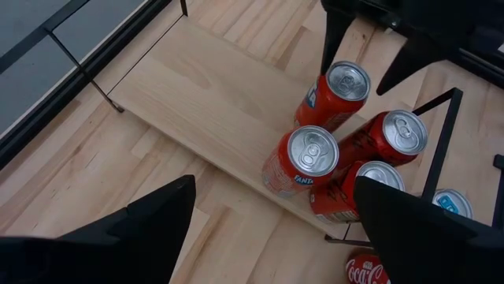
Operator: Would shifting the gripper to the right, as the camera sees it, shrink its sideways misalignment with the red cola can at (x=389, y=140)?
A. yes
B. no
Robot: A
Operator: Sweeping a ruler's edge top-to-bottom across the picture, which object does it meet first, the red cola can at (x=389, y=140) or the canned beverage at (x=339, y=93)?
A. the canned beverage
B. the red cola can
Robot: A
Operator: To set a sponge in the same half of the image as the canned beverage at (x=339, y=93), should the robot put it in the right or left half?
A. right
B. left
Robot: A
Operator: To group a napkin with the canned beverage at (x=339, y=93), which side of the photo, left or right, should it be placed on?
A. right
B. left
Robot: A
